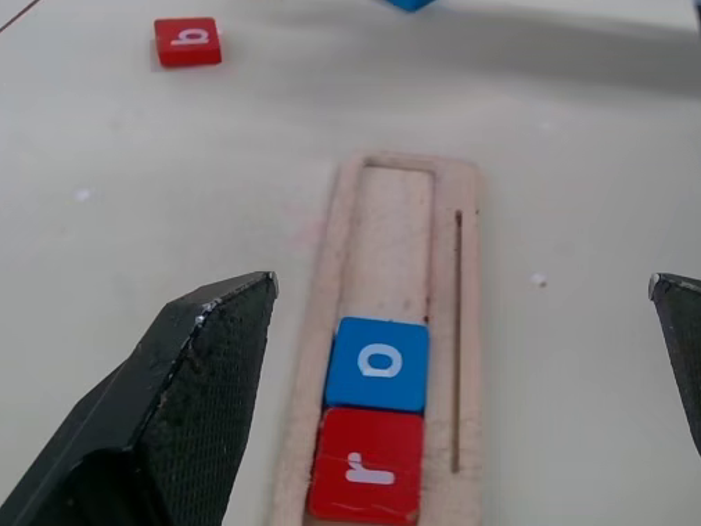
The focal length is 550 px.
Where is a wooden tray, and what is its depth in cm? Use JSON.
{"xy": [402, 242], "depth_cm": 21.1}
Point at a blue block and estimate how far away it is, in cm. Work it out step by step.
Location: (380, 356)
Opposite edges: (331, 361), (427, 368)
Apparent span = √((427 - 331)² + (368 - 361)²) = 96 px
Real span ≈ 3.1 cm
Distance from the camera = focal length × real span / apparent span = 550 × 3.1 / 96 = 17.8 cm
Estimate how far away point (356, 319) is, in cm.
18.4
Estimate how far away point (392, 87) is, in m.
0.271
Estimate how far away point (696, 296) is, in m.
0.087
